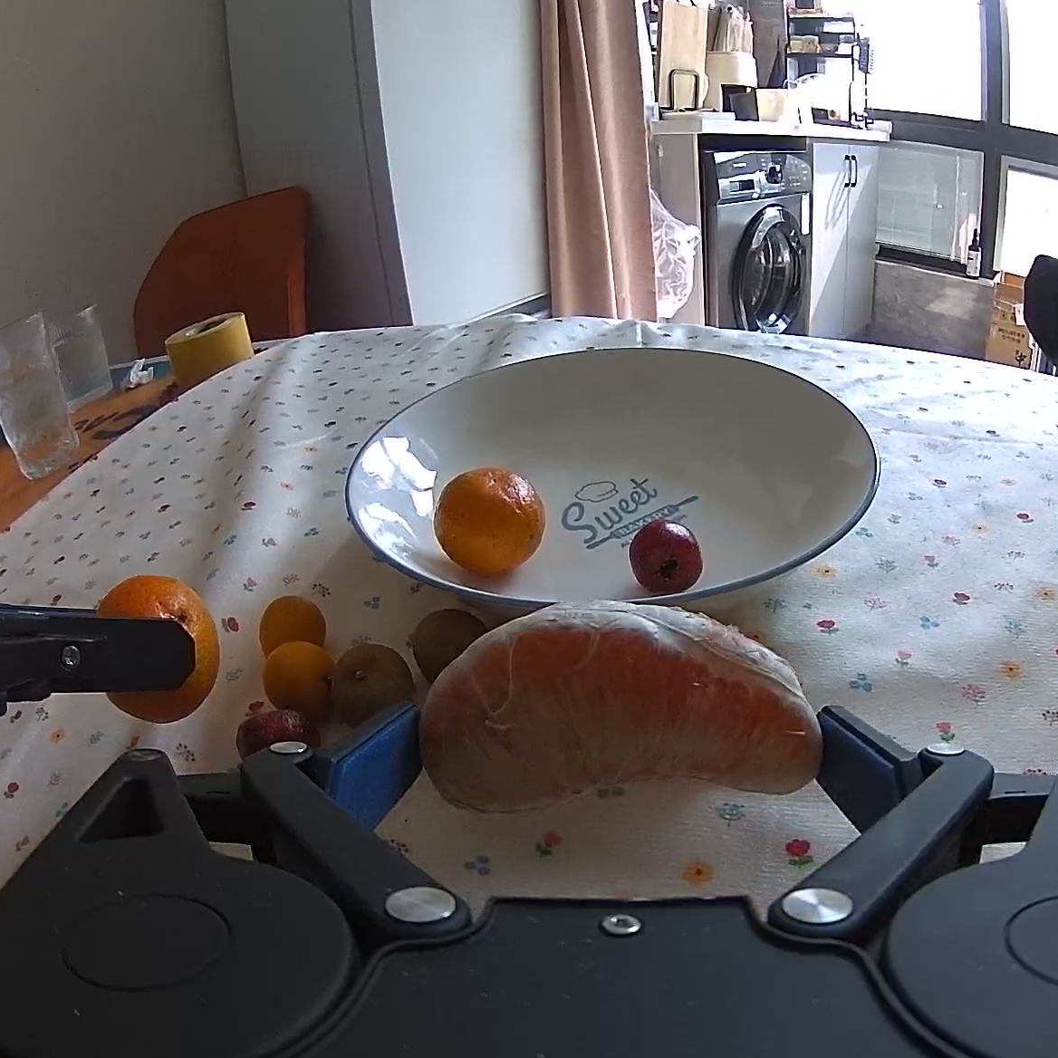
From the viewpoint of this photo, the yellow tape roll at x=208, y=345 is 19 in away.
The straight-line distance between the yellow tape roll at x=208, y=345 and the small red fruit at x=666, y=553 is 19 in.
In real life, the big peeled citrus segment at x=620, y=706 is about 3 in long.
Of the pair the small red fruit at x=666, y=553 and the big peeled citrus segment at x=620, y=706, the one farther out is the small red fruit.
